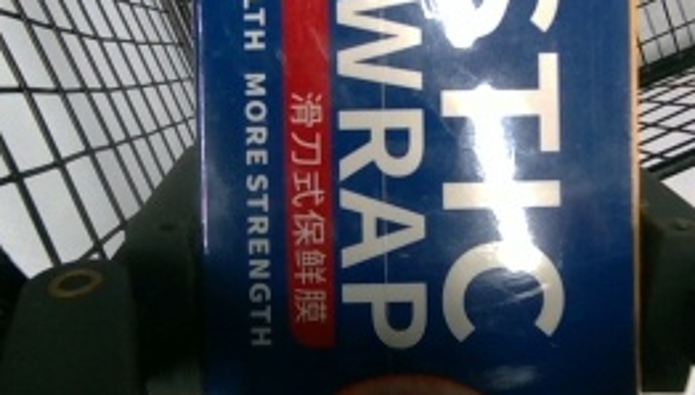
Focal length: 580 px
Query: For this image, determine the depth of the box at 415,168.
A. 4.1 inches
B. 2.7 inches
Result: B.
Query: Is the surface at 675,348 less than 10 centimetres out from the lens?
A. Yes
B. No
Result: A.
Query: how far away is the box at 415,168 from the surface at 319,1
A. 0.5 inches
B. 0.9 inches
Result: B.
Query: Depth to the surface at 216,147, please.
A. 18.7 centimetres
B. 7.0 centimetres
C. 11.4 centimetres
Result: B.
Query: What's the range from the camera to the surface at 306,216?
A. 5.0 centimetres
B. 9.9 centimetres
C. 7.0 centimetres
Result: C.
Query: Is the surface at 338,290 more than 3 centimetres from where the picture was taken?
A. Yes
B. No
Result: A.
